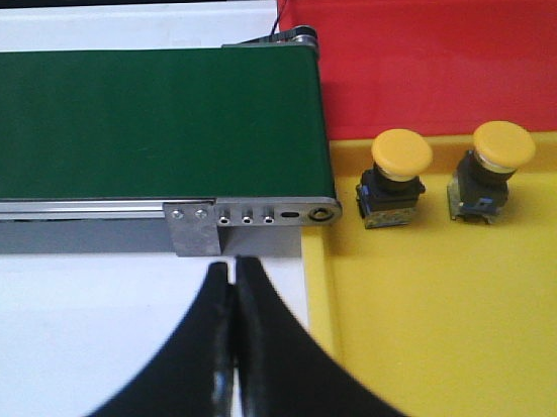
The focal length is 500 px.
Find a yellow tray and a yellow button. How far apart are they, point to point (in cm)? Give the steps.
Yellow tray: at (434, 308), depth ~ 33.3 cm
Yellow button: at (400, 151), depth ~ 32.1 cm
Offset across the image ~ 10.7 cm
Depth offset = 33.3 - 32.1 = 1.2 cm
Distance = sqrt(offset across the image**2 + depth offset**2) = sqrt(10.7**2 + 1.2**2) = 10.8 cm
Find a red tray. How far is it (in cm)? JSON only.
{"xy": [439, 43], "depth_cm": 50.3}
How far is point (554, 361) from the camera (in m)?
0.308
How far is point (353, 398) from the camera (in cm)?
6.3
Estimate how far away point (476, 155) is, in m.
0.332
